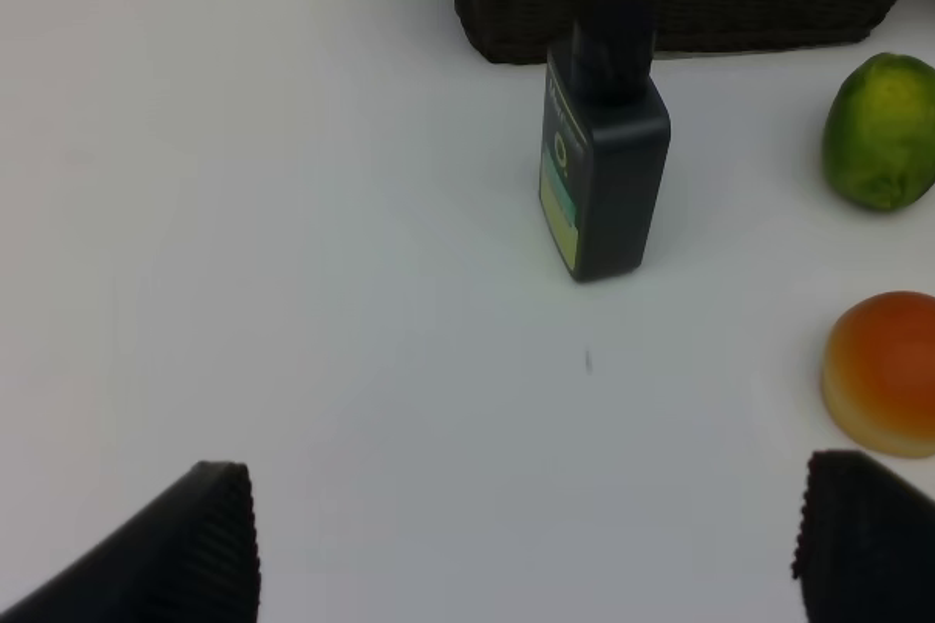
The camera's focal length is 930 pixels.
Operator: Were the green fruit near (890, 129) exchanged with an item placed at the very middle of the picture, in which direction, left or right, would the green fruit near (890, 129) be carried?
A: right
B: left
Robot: B
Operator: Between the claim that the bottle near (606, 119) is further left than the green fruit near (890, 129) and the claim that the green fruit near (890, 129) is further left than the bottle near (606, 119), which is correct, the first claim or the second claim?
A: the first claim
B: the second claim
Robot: A
